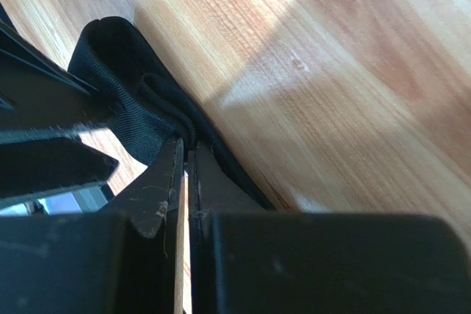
Query: Align with the black cloth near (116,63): left or right?
Result: left
Query: Is the black cloth beyond where the jaws end up after a 7 cm advance along their pointing direction?
Result: no
